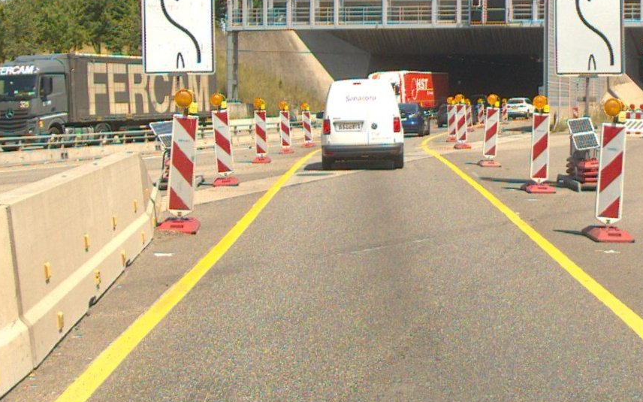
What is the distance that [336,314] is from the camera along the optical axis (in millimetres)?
8940

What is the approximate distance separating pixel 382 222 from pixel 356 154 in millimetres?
9204

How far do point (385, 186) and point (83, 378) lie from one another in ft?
47.3

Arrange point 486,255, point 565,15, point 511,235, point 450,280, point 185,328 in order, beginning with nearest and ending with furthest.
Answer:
point 185,328 < point 450,280 < point 486,255 < point 511,235 < point 565,15

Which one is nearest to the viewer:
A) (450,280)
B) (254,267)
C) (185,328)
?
(185,328)

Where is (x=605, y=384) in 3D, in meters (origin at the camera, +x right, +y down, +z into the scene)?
(1.61, 0.99, 6.88)

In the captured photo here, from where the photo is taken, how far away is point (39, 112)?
51.6 meters

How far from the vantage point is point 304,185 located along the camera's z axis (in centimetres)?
2121

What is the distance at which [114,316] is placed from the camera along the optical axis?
8.83m

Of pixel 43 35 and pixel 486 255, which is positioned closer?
pixel 486 255

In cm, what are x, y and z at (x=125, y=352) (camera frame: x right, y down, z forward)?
(-119, 88, 763)

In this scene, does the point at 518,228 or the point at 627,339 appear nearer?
the point at 627,339

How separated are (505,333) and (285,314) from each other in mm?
1683

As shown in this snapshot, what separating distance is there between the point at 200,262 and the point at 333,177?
11643mm

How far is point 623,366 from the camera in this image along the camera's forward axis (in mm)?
7314

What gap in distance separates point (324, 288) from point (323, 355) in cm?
253

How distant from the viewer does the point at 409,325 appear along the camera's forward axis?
27.6ft

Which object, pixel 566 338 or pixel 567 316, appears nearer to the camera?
pixel 566 338

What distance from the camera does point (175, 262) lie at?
11.7 meters

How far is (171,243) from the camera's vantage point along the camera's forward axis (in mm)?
13089

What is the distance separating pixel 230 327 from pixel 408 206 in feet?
30.3

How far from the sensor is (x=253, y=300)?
9.56 meters

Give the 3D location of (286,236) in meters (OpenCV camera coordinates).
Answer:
(-0.39, 0.38, 13.78)
